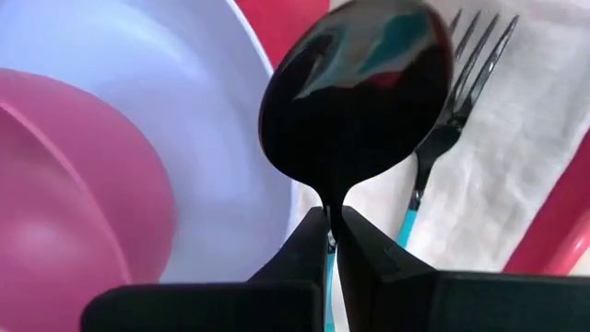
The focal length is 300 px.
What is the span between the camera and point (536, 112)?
0.13 m

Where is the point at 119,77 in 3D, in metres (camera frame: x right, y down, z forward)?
(-0.115, -0.057, 0.187)

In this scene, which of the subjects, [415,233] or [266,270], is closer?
[266,270]

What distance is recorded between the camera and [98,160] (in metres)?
0.12

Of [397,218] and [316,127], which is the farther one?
[397,218]

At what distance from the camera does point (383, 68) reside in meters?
0.08

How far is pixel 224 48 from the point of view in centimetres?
16.5

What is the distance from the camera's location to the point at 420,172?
0.16m

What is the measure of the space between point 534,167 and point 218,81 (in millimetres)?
168

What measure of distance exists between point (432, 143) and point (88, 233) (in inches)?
8.61

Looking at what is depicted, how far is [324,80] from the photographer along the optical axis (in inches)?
3.35

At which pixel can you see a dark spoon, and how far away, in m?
(355, 92), 0.087 m

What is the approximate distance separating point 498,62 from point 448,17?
0.03 metres

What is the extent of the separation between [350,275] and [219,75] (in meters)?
0.14

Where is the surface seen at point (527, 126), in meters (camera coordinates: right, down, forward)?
(0.103, -0.018, 0.135)

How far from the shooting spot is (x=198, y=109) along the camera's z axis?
0.18m

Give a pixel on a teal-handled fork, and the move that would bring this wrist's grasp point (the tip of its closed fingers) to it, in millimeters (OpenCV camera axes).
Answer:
(442, 138), offset (60, -33, 40)

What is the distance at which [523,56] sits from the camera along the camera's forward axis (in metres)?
0.13

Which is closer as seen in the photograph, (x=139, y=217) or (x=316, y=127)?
(x=316, y=127)
